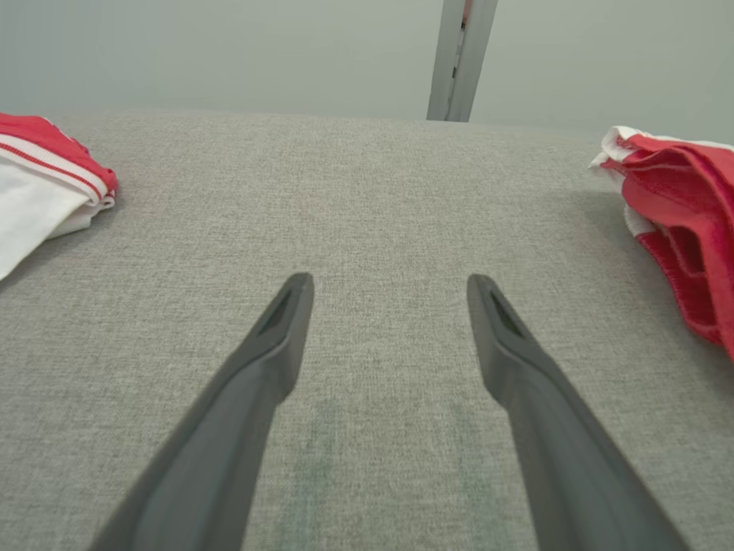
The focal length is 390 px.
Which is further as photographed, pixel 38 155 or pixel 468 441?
pixel 38 155

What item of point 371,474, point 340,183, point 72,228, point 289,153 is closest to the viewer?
point 371,474

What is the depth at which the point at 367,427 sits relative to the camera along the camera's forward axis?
137 mm

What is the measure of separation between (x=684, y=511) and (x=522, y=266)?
0.377 ft

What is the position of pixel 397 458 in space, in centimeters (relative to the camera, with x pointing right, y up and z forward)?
(1.1, -6.2, 13.1)

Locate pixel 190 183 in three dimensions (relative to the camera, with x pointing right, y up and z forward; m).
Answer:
(-0.107, 0.056, 0.235)

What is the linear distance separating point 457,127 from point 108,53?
52.4 cm

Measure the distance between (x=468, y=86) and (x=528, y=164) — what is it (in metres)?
0.40

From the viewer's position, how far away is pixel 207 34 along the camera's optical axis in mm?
527

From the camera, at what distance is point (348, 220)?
0.21 m

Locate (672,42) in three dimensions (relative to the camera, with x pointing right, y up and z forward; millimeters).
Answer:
(485, 371, 563)

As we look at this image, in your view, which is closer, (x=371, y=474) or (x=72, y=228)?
(x=371, y=474)

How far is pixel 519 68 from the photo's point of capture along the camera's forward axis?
585 mm

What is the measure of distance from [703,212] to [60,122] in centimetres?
43.7

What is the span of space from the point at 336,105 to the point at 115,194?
0.45 metres

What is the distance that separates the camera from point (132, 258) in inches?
7.38

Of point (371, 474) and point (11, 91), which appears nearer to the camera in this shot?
point (371, 474)

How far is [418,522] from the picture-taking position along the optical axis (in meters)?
0.12

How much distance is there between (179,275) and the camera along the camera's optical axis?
0.18m

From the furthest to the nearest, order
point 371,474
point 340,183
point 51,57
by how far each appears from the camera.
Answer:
point 51,57
point 340,183
point 371,474

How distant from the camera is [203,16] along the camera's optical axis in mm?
511

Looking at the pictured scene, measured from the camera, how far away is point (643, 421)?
0.14 metres

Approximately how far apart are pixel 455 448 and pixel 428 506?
0.02 m
